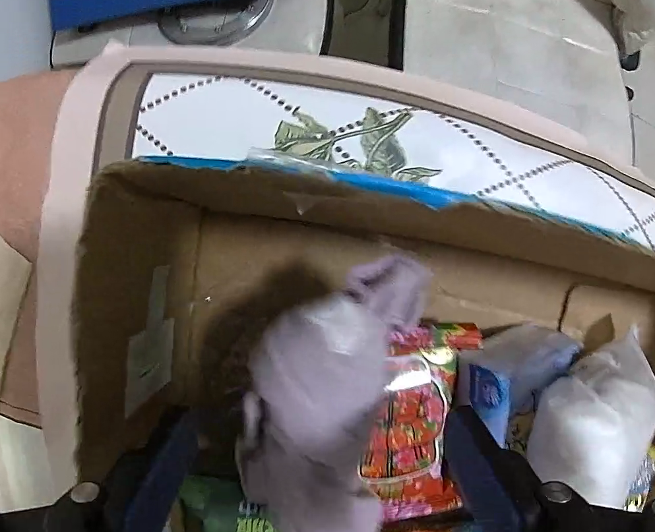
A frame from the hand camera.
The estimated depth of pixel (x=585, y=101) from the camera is 49.6 cm.
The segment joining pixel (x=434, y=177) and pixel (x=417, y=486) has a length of 15.2 cm.
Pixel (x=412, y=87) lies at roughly 21.0 cm from the camera.
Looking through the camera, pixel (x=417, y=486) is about 16.6 cm away.
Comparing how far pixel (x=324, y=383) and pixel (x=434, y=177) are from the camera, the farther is pixel (x=434, y=177).
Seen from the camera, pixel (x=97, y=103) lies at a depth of 18.3 cm.
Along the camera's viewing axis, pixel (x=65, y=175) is 18.4 cm out.
